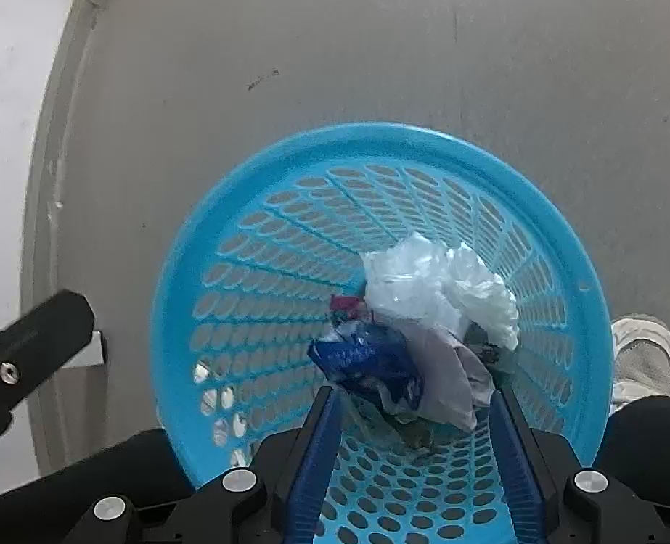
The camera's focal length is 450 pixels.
**Estimate the real-world distance between the spot at pixel (573, 491) and the spot at pixel (392, 270). Answer in inches. A rough figure will do. Leave out the unit.**
12

**Tell me how far into the scene the spot at pixel (213, 72) sits, measured from the camera. Answer in inches. A rough figure will do. Leave out the unit.**
23

**Say which is nearer to the lens: the spot at pixel (427, 167) or the spot at pixel (392, 270).**
spot at pixel (427, 167)

**Farther one, the spot at pixel (573, 491) or the spot at pixel (562, 286)?**
spot at pixel (562, 286)

**How far does the camera sit from the spot at pixel (414, 151) in inches? A rough figure will do. Leave out the unit.**
9

